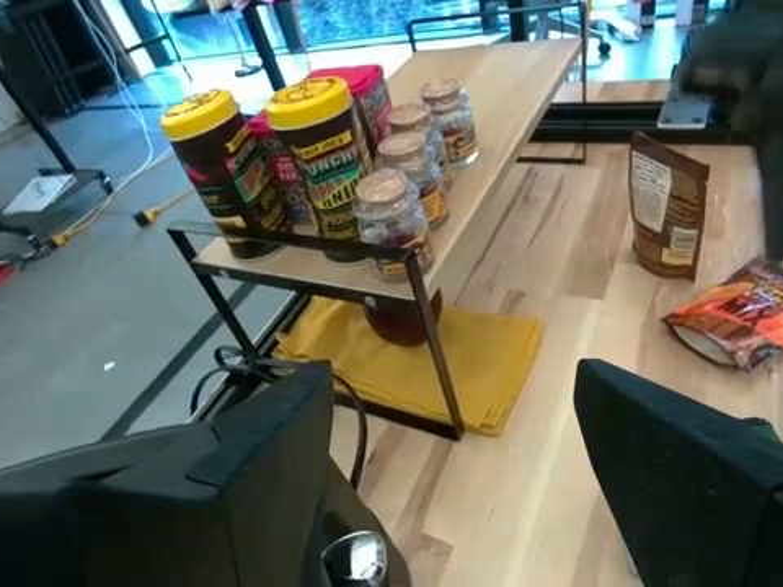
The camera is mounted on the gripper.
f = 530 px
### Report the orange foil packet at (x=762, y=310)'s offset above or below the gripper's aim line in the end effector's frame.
For the arm to point straight at the orange foil packet at (x=762, y=310), its up/down shift in the end effector's frame is 91mm down.

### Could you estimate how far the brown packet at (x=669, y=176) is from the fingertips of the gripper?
The fingertips are 382mm from the brown packet at (x=669, y=176).

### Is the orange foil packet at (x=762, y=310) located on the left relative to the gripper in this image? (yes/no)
no

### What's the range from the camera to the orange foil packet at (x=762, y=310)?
Depth: 404mm.

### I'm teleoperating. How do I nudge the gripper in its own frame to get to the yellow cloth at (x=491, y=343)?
In the end effector's own frame, reaching the yellow cloth at (x=491, y=343) takes a move of 71mm right, 136mm down and 319mm forward.

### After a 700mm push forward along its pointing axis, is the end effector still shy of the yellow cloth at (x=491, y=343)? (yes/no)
no

